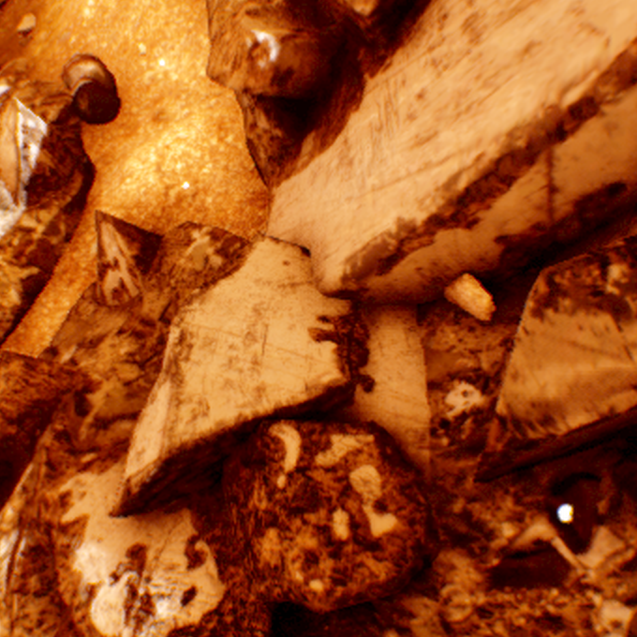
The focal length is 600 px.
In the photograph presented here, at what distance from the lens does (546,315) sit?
2.23 meters

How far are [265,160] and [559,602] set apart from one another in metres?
3.87

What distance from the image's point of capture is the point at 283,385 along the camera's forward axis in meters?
3.42

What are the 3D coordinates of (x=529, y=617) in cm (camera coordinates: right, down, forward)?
(91, 130, 284)

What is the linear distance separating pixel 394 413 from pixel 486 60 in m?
1.91

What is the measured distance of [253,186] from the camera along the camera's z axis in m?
5.61

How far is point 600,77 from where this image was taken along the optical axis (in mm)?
2352

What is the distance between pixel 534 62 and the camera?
8.73ft

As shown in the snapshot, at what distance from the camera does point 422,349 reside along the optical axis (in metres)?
3.62

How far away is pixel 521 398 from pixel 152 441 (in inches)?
79.0

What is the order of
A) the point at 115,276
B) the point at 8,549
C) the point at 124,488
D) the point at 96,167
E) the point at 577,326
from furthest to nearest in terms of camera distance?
the point at 96,167 > the point at 115,276 > the point at 8,549 > the point at 124,488 > the point at 577,326

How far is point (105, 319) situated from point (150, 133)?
239 centimetres

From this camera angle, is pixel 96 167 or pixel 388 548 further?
pixel 96 167

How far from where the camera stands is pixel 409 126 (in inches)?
135

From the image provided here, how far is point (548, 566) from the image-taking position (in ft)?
9.46

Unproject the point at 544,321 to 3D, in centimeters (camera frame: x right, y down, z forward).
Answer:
(79, 0, 223)

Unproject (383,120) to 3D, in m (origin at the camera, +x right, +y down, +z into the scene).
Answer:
(0.39, -1.24, 3.72)

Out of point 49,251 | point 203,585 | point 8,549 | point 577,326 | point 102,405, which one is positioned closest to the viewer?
point 577,326

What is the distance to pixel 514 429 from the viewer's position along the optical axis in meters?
2.34

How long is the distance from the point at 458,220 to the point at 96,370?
9.88ft

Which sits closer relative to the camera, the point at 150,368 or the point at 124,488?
the point at 124,488

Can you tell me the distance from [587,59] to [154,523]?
314 centimetres

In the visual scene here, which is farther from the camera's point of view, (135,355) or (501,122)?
(135,355)
